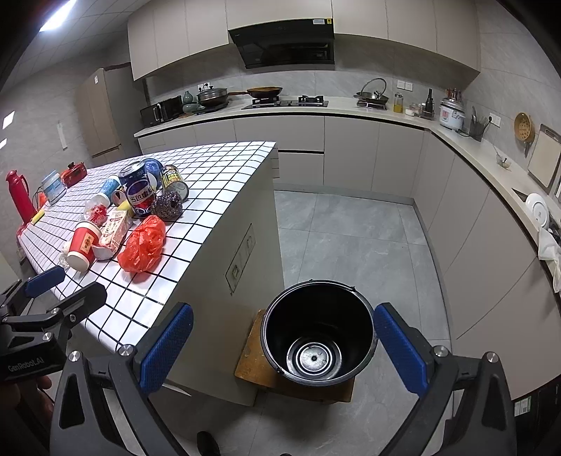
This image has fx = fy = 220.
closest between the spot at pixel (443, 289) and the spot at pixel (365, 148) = spot at pixel (443, 289)
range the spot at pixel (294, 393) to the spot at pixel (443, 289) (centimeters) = 116.9
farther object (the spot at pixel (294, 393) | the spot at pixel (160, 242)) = spot at pixel (294, 393)
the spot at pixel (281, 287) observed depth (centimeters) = 111.3
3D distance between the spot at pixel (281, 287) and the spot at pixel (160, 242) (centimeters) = 87.6
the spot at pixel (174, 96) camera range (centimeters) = 196.5
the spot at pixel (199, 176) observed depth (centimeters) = 49.4
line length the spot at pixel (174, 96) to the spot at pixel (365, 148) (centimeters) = 230.1
